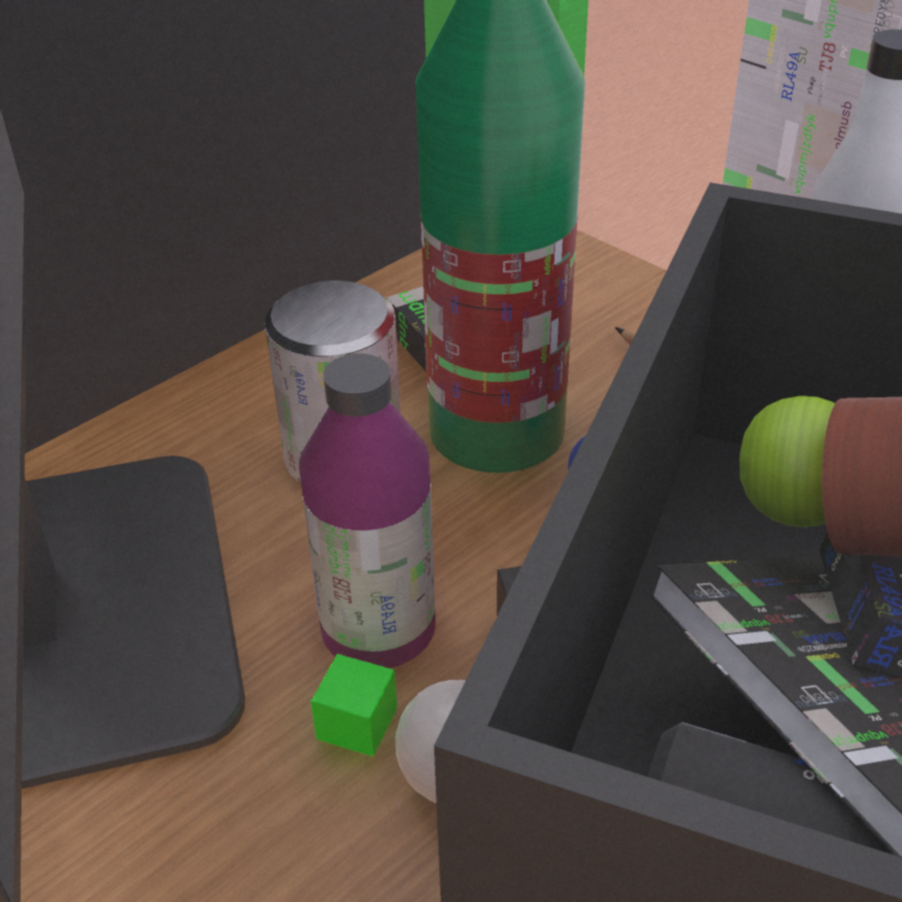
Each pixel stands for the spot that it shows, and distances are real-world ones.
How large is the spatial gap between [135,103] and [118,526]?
1.050ft

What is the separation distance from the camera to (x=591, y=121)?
3.017m

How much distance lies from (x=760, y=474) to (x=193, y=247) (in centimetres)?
53.7

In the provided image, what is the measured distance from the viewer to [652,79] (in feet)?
10.523

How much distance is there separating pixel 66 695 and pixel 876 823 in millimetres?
383

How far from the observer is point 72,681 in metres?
0.598

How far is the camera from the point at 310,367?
651 mm

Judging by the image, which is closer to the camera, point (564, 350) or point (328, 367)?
point (328, 367)

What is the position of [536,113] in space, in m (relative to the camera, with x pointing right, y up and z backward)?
(0.042, 0.166, -0.580)

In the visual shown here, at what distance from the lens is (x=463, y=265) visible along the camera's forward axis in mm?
638

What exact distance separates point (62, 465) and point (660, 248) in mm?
1973

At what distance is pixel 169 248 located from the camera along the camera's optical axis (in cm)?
90.2

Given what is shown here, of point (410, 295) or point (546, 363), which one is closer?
point (546, 363)

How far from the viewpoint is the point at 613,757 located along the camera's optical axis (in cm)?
56.6

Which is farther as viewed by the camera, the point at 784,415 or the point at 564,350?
the point at 564,350

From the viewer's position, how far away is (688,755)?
0.477m

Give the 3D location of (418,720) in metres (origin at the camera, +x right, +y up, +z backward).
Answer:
(-0.014, -0.120, -0.526)

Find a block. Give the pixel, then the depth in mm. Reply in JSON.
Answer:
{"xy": [354, 704], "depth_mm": 558}
